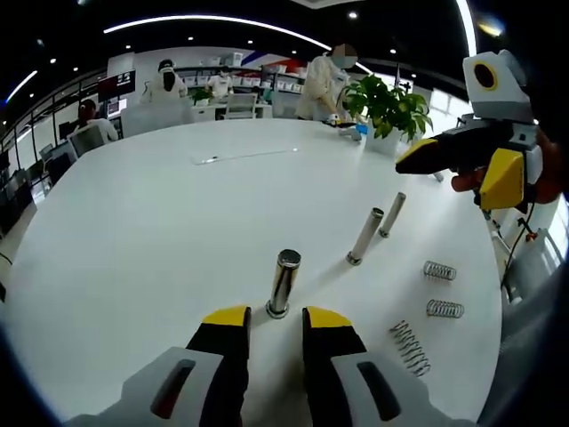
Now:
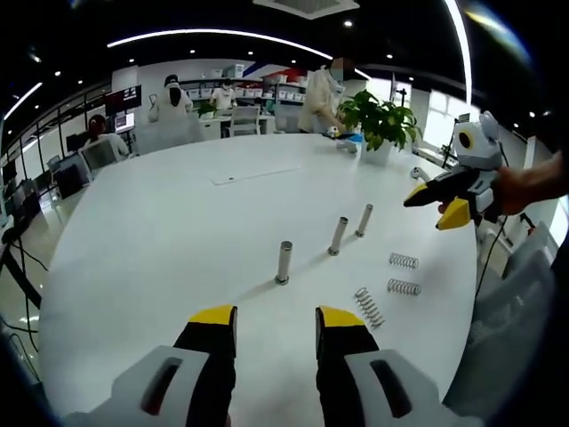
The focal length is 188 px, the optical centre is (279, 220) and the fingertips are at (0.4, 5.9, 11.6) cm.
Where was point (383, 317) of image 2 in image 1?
[425, 358]
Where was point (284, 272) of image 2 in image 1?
[281, 301]
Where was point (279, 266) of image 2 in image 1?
[274, 290]
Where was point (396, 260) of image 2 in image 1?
[432, 270]
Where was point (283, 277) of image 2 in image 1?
[280, 306]
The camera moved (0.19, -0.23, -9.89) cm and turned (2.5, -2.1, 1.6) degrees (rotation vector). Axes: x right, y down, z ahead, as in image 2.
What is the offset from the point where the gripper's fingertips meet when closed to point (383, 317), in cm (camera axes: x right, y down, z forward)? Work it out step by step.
In image 1: (425, 358)
Lens distortion: too large to triangulate
Depth by eye ≈ 17.7 cm
Right of the camera ≈ 12.4 cm
Down from the camera ≈ 11.4 cm
Offset = (right, down, depth) - fingertips = (12.4, 11.4, 17.7) - (0.4, 5.9, 11.6) = (12.0, 5.5, 6.1) cm
Between the fingers? no
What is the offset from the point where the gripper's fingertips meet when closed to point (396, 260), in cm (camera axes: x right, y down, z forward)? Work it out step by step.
In image 1: (432, 270)
Lens distortion: too large to triangulate
Depth by eye ≈ 25.6 cm
Right of the camera ≈ 19.0 cm
Down from the camera ≈ 6.3 cm
Offset = (right, down, depth) - fingertips = (19.0, 6.3, 25.6) - (0.4, 5.9, 11.6) = (18.6, 0.4, 14.0) cm
Between the fingers? no
